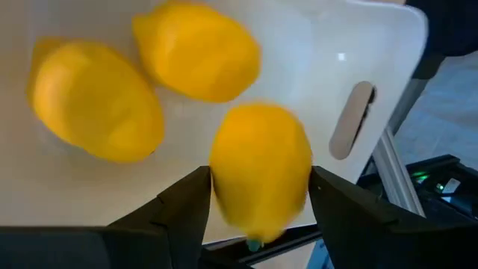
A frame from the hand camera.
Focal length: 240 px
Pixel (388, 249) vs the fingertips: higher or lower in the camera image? In the camera image, pixel (388, 249) appears lower than the fingertips.
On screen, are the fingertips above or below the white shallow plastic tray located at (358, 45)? The fingertips appear below the white shallow plastic tray located at (358, 45) in the photo.
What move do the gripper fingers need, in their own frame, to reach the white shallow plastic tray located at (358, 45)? It needs 2.4 inches right, 2.3 inches up and 2.3 inches forward.
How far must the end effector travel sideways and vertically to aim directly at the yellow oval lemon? 0.1 inches left and 0.4 inches up, then it's aligned.
